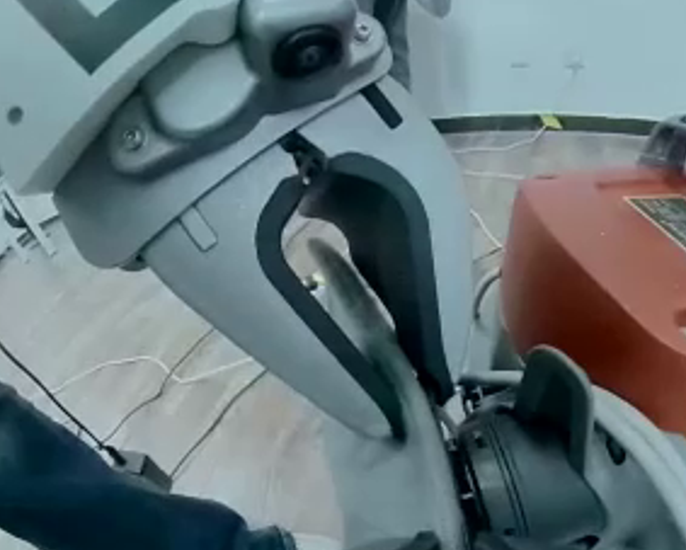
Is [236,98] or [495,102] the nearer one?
[236,98]

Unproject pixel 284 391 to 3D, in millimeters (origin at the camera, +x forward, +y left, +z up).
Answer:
(722, 122, -226)

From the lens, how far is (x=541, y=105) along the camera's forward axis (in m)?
1.604

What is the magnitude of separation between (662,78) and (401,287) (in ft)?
6.522

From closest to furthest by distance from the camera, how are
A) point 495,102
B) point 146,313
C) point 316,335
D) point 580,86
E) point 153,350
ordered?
point 316,335 → point 153,350 → point 146,313 → point 580,86 → point 495,102

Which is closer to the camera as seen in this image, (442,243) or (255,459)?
(442,243)

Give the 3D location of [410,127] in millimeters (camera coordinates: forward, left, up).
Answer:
(119, -20, 49)

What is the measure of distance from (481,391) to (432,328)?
0.063 meters

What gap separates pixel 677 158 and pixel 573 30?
5.811 feet

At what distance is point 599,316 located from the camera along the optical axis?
0.101 meters

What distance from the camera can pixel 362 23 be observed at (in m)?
0.105

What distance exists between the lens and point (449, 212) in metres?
0.122

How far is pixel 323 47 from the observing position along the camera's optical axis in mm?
90

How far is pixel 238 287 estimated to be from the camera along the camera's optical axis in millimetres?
110

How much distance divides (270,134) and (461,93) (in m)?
1.996

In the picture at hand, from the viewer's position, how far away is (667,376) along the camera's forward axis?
7.8 cm

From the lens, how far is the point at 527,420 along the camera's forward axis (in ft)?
0.369

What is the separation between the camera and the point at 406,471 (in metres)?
0.121

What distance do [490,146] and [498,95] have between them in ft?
1.173

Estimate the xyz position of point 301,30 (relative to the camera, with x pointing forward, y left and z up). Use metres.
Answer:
(0.085, 0.012, 0.058)

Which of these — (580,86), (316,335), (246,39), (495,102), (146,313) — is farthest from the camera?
(495,102)

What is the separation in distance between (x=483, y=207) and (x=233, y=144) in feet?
3.731

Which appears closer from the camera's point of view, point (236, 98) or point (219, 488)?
point (236, 98)
